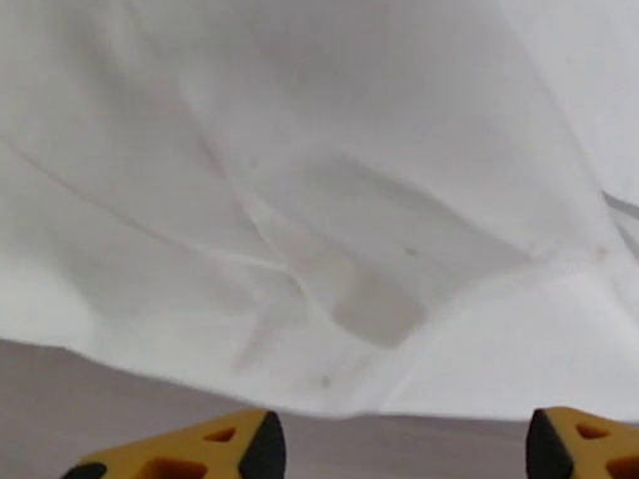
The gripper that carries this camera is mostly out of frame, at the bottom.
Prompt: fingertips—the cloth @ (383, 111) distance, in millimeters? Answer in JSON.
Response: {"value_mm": 100}

